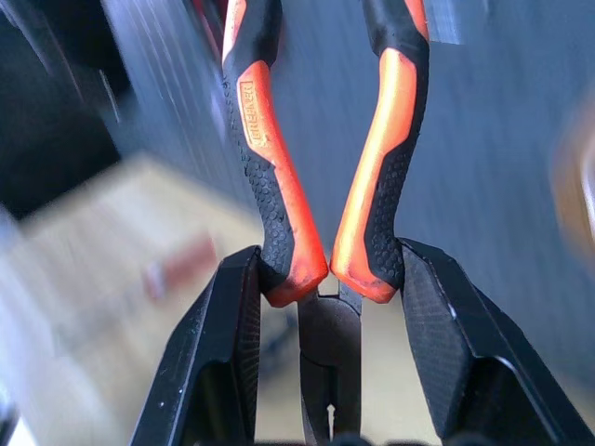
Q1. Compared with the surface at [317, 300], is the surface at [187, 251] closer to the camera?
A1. No.

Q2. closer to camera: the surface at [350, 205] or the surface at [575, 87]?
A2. The surface at [350, 205].

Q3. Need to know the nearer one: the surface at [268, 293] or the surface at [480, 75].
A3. The surface at [268, 293].

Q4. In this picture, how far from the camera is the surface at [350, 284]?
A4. 3.3 inches.

